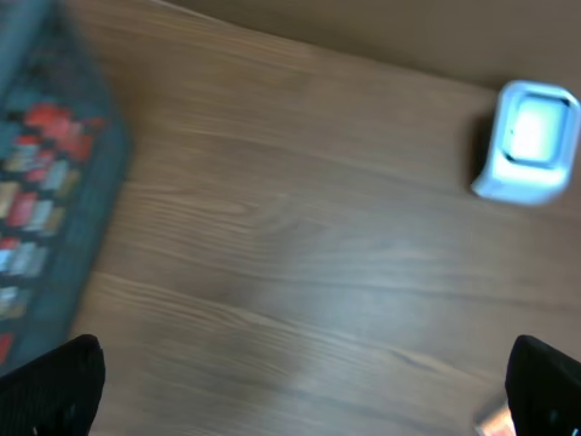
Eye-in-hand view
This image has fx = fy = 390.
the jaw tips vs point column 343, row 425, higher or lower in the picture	higher
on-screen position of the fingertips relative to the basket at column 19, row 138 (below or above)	below
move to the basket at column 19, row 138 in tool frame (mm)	left: 201 / up: 1 / forward: 206
